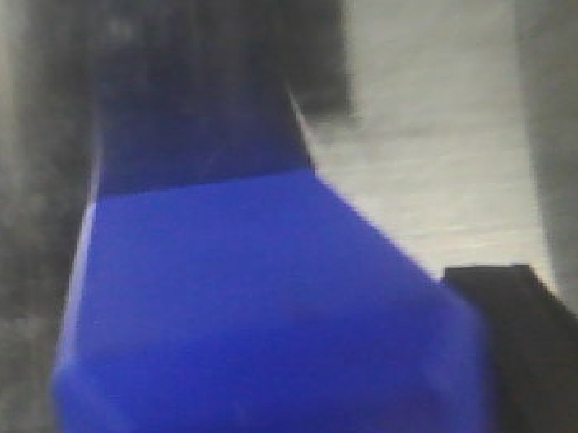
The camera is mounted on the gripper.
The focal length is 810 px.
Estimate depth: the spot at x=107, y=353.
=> 8 centimetres, roughly.
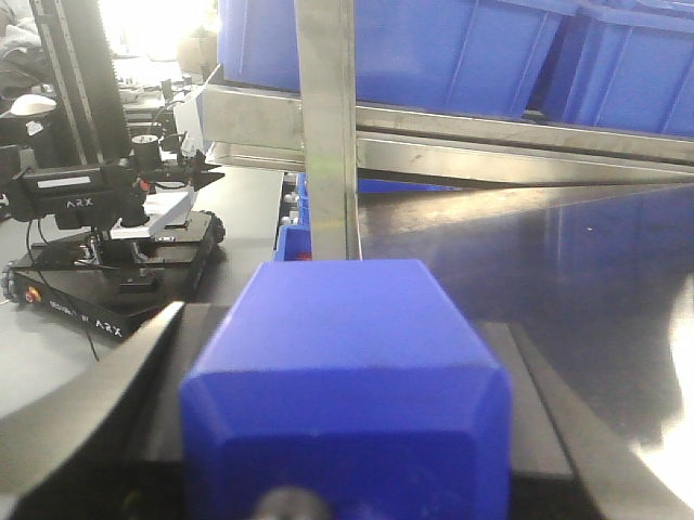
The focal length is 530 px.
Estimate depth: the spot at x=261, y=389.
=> 7 centimetres, roughly.
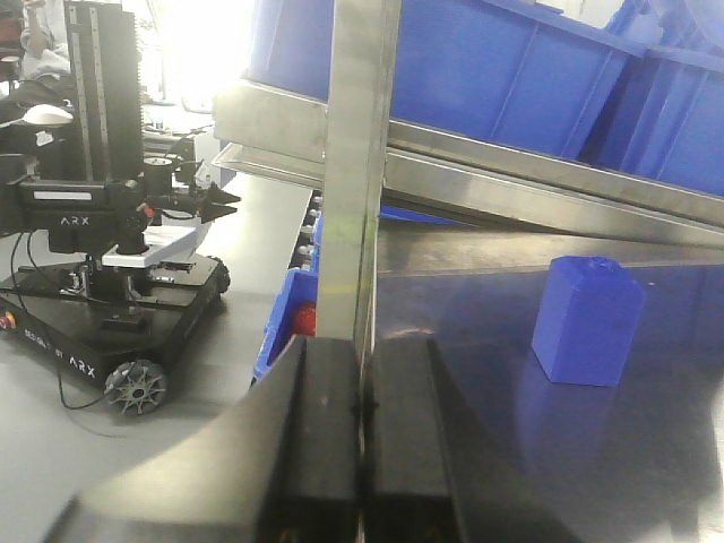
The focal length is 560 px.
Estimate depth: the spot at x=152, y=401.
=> 130 centimetres, roughly.
